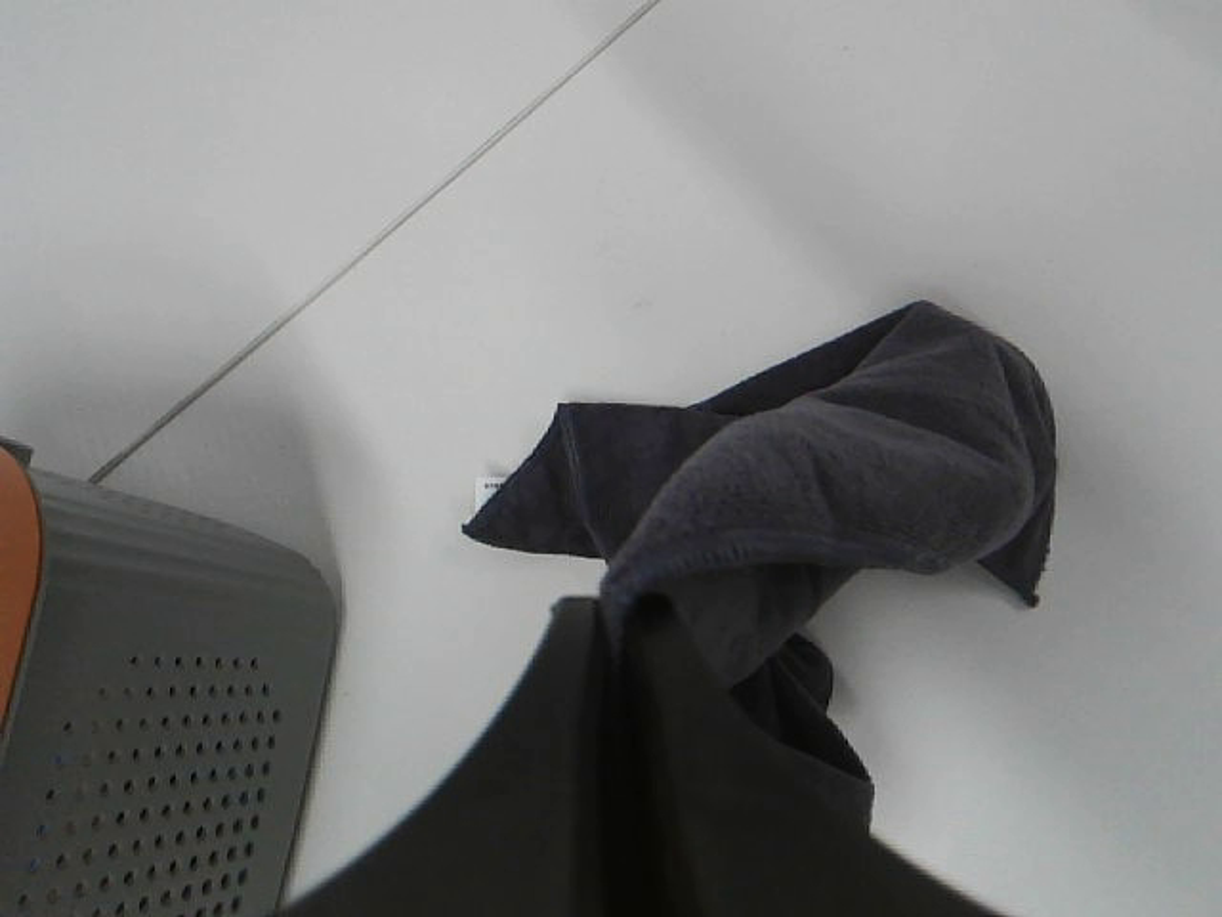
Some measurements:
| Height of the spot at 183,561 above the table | 10.3 cm |
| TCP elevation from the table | 25.7 cm |
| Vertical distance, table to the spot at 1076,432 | 0.0 cm |
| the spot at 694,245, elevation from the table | 0.0 cm |
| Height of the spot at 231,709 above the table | 6.8 cm |
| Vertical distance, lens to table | 37.4 cm |
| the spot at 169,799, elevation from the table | 8.9 cm |
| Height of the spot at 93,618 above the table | 14.4 cm |
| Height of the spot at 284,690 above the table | 4.0 cm |
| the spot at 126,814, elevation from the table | 10.8 cm |
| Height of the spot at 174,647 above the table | 10.5 cm |
